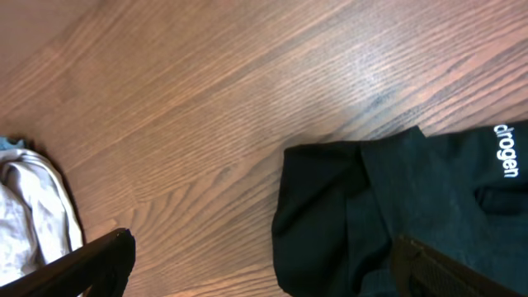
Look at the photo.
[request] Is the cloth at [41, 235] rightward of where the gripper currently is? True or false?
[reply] false
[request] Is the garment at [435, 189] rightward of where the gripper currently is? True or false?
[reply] true
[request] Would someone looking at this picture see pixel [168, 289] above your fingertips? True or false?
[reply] false
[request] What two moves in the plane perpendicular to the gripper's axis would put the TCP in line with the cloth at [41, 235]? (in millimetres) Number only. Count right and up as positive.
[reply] -295, -185
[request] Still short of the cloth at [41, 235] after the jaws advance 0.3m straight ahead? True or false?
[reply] false
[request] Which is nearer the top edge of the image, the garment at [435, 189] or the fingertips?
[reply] the garment at [435, 189]
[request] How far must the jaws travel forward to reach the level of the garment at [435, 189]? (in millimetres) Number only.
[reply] 111
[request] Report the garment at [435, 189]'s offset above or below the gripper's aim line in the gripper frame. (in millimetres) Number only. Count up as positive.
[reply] -53
